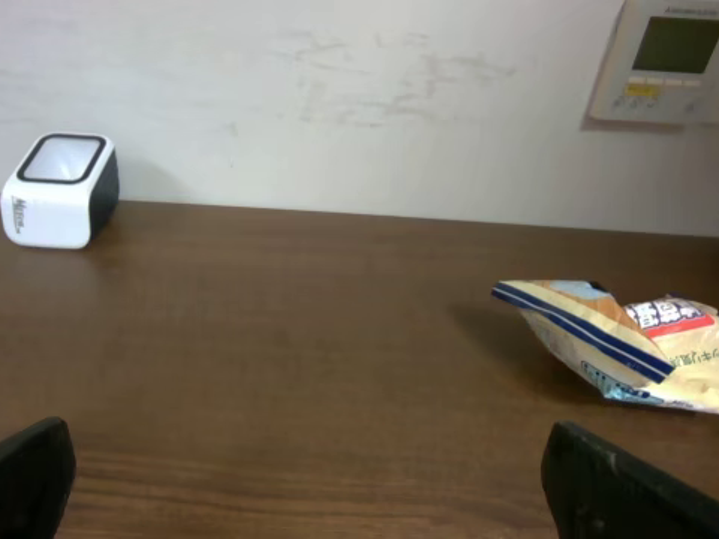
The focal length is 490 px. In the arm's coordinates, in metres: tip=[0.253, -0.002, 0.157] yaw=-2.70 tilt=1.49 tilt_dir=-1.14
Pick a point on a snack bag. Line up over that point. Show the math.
Snack bag: at (658, 351)
Spot straight below the gripper: below the image
Gap right in the image ≈ 0.219 m
Gap up in the image ≈ 0.165 m
Image right, in the arm's axes = (cos(yaw), sin(yaw)) = (cos(-2.70), sin(-2.70)) = (-0.904, -0.427)
Image up, in the arm's axes = (-sin(yaw), cos(yaw)) = (0.427, -0.904)
Move = gap right * image right + gap up * image up = 0.219 * (-0.904, -0.427) + 0.165 * (0.427, -0.904) = (-0.128, -0.243) m
New position = tip + move = (0.253, -0.002) + (-0.128, -0.243) = (0.125, -0.245) m
Length of the move = sqrt((-0.128)^2 + (-0.243)^2) = 0.275 m
Already lined up (within 0.02 m)? 0.275 >= 0.02, so no
